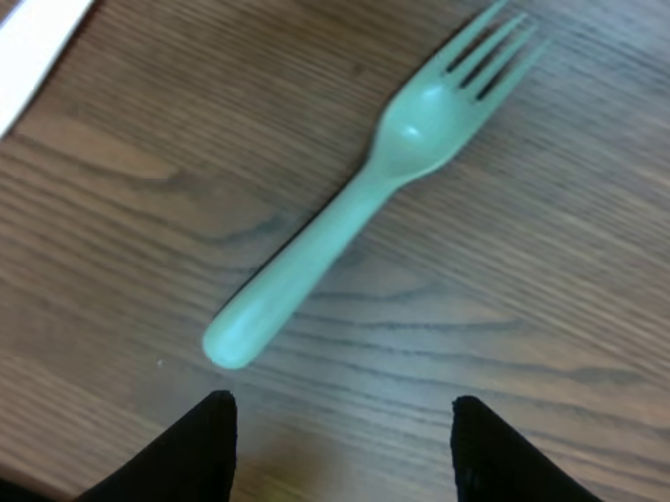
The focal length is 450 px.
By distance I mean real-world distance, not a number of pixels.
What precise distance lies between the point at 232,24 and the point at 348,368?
130 millimetres

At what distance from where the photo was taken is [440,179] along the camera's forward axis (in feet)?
0.488

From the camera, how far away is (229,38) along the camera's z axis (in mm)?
146

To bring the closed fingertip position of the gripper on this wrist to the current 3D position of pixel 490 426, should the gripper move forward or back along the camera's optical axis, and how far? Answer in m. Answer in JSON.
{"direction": "back", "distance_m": 0.019}

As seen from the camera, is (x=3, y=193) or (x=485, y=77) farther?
(x=3, y=193)

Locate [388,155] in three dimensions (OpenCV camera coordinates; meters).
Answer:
(0.017, -0.030, 0.142)

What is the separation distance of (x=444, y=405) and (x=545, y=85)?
12.2cm

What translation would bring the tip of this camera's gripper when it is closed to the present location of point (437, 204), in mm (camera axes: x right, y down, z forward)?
(33, -50, 57)

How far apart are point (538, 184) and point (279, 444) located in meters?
0.152

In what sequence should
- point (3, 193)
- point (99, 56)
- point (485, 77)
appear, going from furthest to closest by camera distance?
point (3, 193) > point (99, 56) > point (485, 77)

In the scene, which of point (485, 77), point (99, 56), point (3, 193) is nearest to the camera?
point (485, 77)

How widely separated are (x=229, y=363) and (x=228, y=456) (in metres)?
0.096

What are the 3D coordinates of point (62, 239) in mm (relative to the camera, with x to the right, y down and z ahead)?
(-110, -5, 185)

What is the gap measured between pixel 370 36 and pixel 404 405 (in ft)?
0.448

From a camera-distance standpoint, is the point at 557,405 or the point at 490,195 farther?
the point at 557,405

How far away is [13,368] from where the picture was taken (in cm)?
21.6

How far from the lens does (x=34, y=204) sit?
0.594ft

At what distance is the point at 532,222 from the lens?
0.486 feet

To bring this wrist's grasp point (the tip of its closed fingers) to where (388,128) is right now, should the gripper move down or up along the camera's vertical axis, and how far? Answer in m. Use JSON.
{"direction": "up", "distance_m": 0.072}

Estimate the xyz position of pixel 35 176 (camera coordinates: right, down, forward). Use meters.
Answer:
(-0.115, -0.029, 0.177)

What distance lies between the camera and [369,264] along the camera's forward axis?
0.164 meters

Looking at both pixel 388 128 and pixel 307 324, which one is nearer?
pixel 388 128

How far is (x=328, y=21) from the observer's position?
0.138 m

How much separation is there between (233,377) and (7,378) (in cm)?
11.6

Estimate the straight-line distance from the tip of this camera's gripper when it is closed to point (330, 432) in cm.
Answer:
10.9

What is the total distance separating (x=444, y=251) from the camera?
0.157 meters

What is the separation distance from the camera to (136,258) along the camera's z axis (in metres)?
0.181
